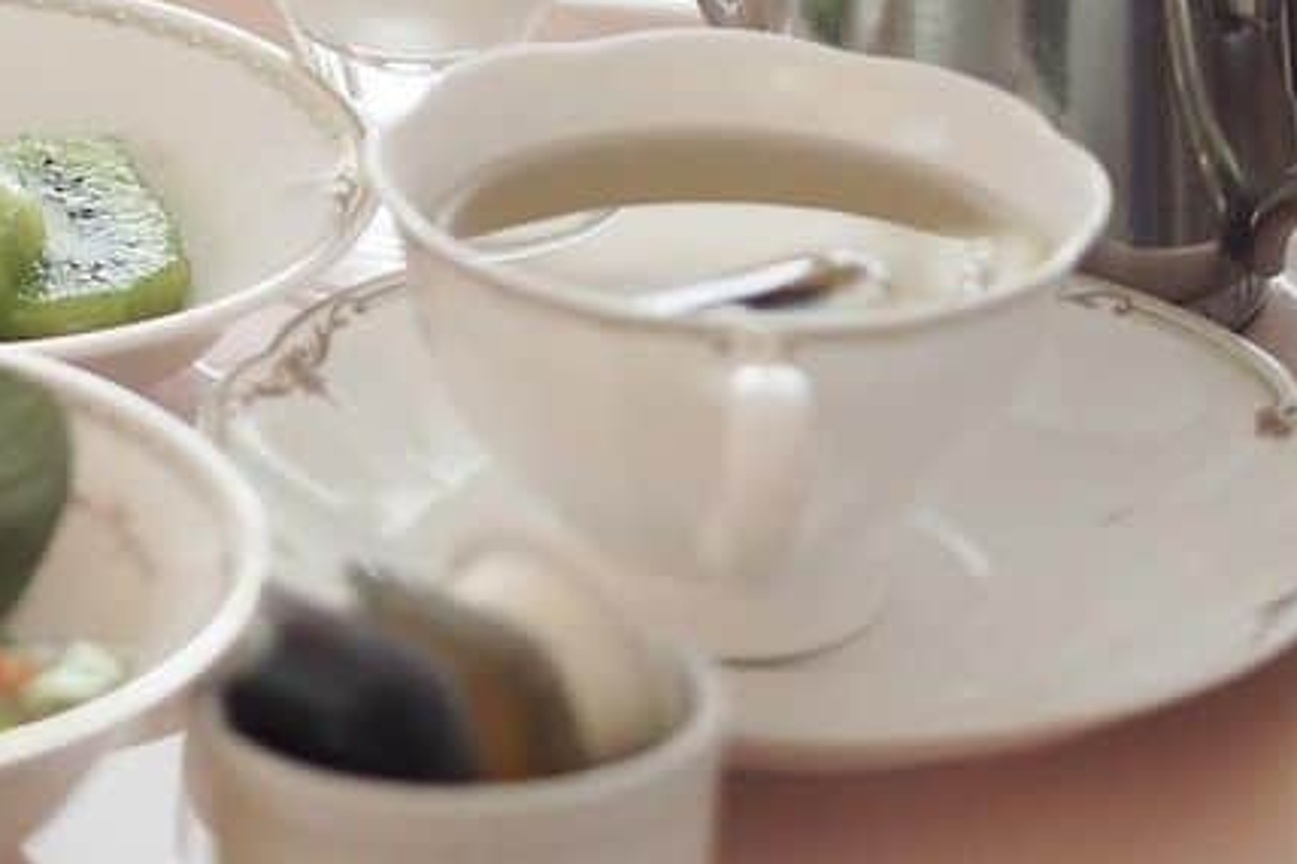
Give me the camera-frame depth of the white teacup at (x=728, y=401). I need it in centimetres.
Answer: Looking through the camera, the white teacup at (x=728, y=401) is about 87.3 centimetres away.
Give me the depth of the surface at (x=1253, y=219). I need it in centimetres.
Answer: Looking through the camera, the surface at (x=1253, y=219) is about 101.0 centimetres away.
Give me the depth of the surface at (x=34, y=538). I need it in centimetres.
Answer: Looking through the camera, the surface at (x=34, y=538) is about 88.9 centimetres away.
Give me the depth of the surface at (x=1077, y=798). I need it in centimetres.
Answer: Looking through the camera, the surface at (x=1077, y=798) is about 90.4 centimetres away.
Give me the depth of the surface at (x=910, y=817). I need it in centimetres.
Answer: Looking through the camera, the surface at (x=910, y=817) is about 90.0 centimetres away.
